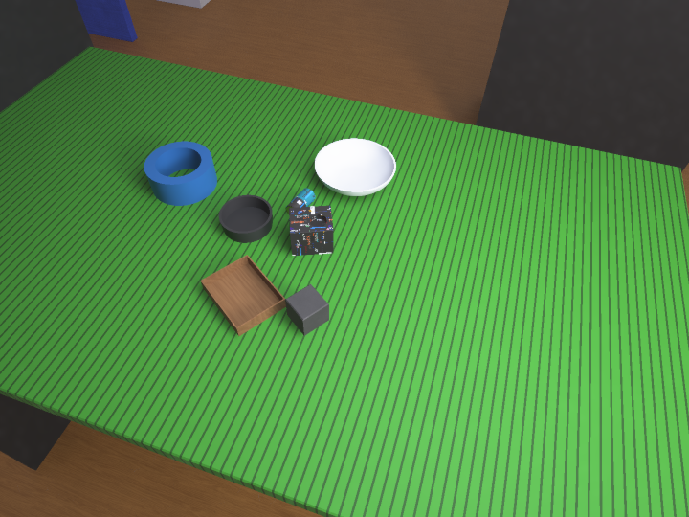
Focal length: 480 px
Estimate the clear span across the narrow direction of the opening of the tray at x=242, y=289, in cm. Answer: about 7.5 centimeters
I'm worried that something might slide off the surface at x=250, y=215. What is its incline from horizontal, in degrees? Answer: about 0 degrees
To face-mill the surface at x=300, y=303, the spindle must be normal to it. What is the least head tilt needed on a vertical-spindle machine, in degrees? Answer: about 0 degrees
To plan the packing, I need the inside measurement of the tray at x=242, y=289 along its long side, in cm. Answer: about 9.8 centimeters
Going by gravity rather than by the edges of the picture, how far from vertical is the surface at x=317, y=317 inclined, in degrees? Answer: about 1 degree
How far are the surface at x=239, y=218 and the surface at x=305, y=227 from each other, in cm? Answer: about 13.9 centimeters
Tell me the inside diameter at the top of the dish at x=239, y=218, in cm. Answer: about 7.7 centimeters
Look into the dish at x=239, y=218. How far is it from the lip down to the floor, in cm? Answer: about 2.2 centimeters
